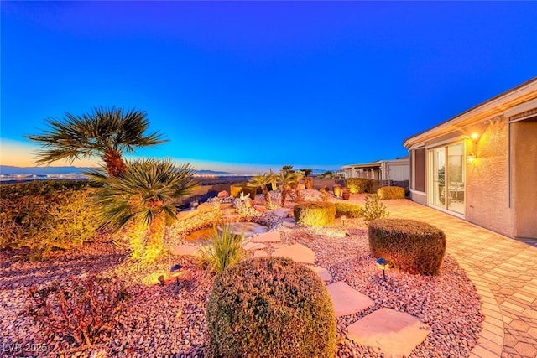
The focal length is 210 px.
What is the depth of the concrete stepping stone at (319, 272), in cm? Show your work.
Endpoints: (312, 265), (330, 281)
True size ~ 35.3 cm
Size in the image = sqrt((330 - 312)**2 + (281 - 265)**2) = 24 px
Depth = focal length * true size / size in the image = 210 * 35.3 / 24 = 308.9 cm
